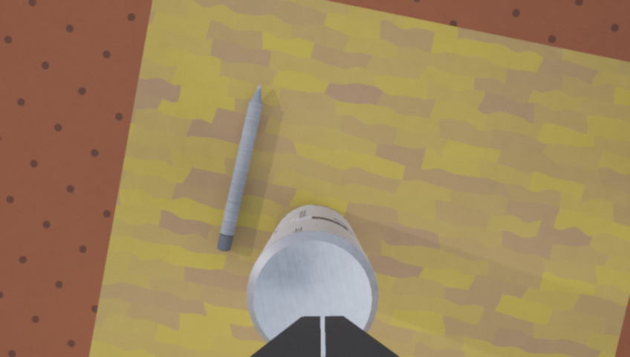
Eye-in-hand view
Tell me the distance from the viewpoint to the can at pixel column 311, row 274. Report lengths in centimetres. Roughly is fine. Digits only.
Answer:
18
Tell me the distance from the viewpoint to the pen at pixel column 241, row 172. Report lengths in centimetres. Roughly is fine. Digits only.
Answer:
29
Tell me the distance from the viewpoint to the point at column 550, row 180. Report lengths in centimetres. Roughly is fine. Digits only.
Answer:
30
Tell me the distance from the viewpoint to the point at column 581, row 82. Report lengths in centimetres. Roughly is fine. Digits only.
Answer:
30
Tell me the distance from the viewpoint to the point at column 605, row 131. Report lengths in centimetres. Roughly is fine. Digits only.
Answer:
30
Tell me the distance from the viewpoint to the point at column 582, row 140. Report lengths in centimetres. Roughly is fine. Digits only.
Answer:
30
